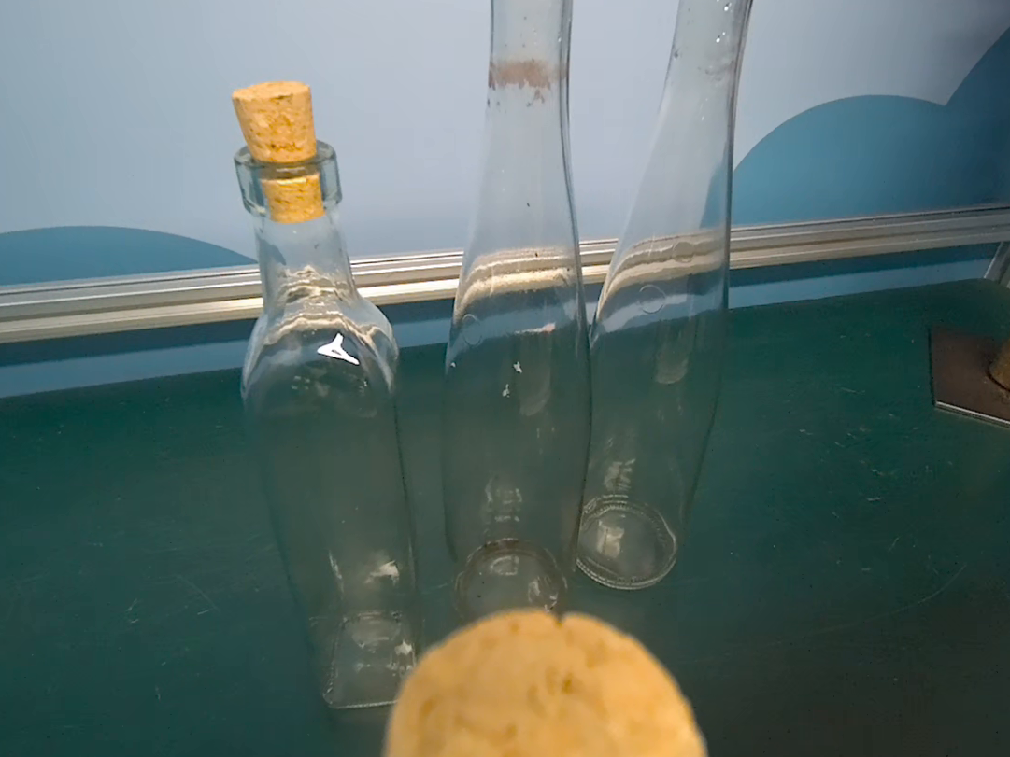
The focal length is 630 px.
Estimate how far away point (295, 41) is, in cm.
44.3
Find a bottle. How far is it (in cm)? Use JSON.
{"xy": [322, 355], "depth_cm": 20.8}
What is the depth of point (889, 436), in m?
0.507
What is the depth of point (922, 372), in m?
0.577
